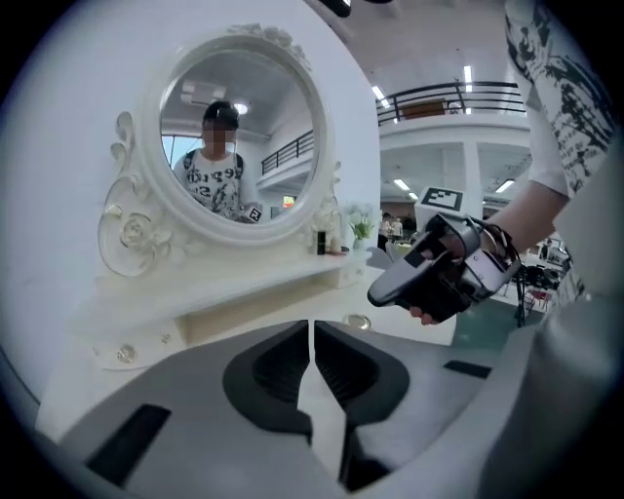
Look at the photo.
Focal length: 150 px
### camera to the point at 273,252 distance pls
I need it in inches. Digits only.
15.2

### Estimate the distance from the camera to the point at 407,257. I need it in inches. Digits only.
5.7

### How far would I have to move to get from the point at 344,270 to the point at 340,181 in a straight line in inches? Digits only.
13.4

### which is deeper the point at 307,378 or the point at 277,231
point at 277,231

